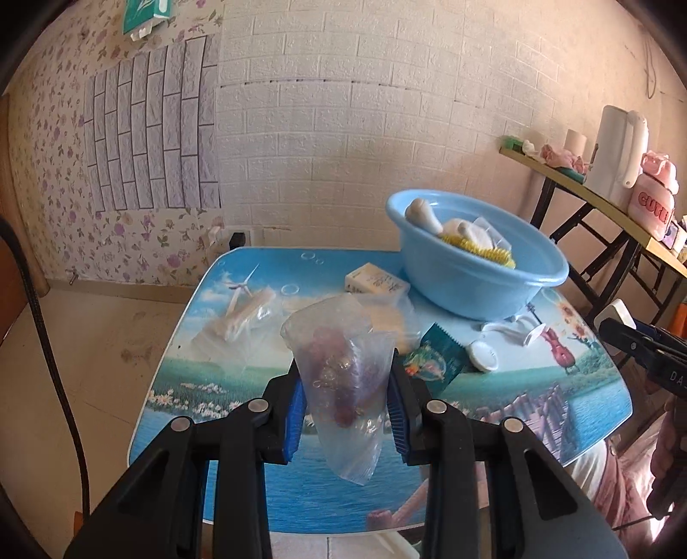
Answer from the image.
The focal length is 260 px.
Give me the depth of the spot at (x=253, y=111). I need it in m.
roughly 0.589 m

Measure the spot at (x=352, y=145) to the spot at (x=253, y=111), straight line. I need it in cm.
roughly 30.4 cm

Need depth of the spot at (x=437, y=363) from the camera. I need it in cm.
roughly 22.2 cm

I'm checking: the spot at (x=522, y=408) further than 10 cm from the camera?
yes

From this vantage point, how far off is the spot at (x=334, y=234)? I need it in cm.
roughly 84.8 cm

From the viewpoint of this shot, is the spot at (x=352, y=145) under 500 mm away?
no

